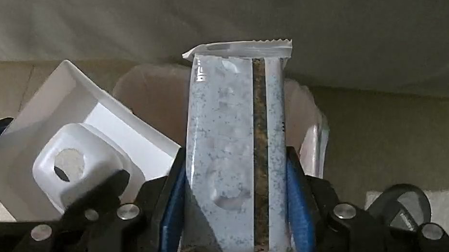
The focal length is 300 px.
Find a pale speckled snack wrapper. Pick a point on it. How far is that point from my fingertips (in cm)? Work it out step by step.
Where the fingertips would meet: at (240, 166), depth ≈ 12.9 cm
Pale speckled snack wrapper: at (236, 228), depth ≈ 9.3 cm
Ahead = object depth - fingertip depth = 9.3 - 12.9 = -3.6 cm
Right of the fingertips ≈ -0.2 cm
Down from the fingertips ≈ 1.2 cm
Straight-line distance = sqrt(ahead^2 + right^2 + down^2) = sqrt((-3.6)^2 + (-0.2)^2 + 1.2^2) = 3.8 cm
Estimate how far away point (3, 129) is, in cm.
14.0
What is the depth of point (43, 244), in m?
0.055
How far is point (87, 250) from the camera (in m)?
0.061
